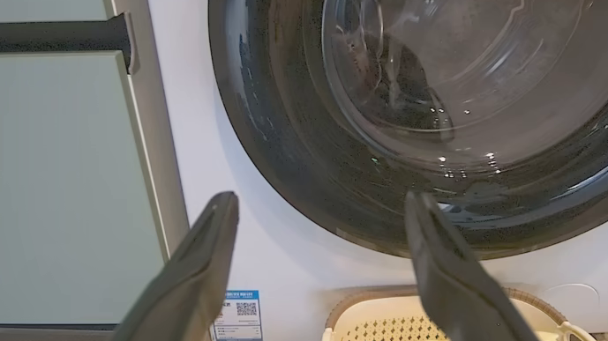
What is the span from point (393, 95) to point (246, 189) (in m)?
0.188

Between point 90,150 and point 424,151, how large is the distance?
35.0 cm

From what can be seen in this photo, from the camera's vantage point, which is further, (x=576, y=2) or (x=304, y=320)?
(x=304, y=320)

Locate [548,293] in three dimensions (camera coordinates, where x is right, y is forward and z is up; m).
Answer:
(0.334, 0.587, -0.170)

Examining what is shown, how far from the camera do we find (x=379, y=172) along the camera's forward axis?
1.472 ft

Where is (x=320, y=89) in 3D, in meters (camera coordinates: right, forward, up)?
(0.016, 0.409, 0.076)

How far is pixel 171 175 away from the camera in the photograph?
0.486 meters

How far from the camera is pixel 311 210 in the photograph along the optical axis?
457 mm

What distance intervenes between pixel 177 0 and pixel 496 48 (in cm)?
30.2

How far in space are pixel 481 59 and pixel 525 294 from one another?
32.6 centimetres

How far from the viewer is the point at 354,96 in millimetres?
427

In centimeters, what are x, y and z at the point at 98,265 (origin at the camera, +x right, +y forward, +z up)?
(-25.4, 55.2, -11.8)

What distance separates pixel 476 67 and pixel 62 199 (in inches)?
18.39

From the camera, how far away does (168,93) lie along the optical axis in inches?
16.50

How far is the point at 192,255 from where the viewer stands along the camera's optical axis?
0.288 ft

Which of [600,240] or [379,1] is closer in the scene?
[379,1]

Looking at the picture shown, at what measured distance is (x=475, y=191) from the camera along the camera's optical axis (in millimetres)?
455

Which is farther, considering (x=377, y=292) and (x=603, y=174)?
(x=377, y=292)

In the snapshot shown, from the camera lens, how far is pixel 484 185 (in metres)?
0.453

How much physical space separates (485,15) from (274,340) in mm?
510

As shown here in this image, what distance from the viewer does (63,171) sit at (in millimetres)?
472

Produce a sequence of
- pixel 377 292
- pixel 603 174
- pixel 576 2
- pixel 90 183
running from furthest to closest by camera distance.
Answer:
pixel 377 292
pixel 90 183
pixel 603 174
pixel 576 2

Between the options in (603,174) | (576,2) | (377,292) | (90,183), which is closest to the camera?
(576,2)
